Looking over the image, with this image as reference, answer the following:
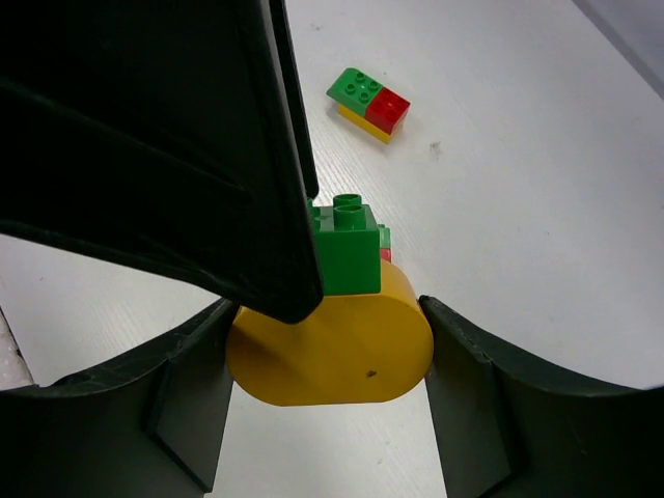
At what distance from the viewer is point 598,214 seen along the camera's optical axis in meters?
0.412

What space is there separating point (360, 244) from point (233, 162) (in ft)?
0.154

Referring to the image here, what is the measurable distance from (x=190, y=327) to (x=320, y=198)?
0.305m

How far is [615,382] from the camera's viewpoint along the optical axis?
0.371 meters

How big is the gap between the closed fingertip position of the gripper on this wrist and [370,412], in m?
0.246

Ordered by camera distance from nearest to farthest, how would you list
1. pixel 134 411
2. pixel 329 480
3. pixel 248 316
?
pixel 134 411, pixel 248 316, pixel 329 480

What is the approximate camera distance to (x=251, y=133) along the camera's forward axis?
7.2 cm

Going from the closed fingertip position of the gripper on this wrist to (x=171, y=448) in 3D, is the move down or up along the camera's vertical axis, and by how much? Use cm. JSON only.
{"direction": "down", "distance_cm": 2.1}

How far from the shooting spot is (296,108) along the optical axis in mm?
128

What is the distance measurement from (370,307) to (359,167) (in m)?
0.316

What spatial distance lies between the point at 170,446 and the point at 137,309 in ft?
1.058

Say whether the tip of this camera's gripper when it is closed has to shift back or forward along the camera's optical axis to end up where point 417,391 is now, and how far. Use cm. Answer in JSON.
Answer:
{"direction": "forward", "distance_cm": 21.4}

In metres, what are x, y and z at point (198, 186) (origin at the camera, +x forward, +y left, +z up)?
(0.076, 0.024, 0.011)

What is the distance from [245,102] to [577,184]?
17.58 inches

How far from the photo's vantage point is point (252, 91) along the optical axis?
67 millimetres

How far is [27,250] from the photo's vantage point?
1.257ft

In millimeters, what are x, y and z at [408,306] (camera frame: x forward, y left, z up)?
(118, -23, -17)

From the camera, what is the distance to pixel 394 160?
1.377 feet

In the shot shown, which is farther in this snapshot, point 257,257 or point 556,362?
point 556,362

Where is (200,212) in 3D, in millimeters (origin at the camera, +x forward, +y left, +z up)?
(79, 25, 7)

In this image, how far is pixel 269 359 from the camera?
0.122 metres

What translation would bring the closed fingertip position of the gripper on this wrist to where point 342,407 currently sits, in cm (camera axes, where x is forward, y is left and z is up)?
(20.9, -1.3, -11.9)

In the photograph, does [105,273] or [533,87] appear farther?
[533,87]

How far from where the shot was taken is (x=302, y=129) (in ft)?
0.434

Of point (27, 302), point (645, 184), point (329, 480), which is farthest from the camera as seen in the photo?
point (645, 184)

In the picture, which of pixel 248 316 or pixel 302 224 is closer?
pixel 302 224

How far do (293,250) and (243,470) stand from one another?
32.3 centimetres
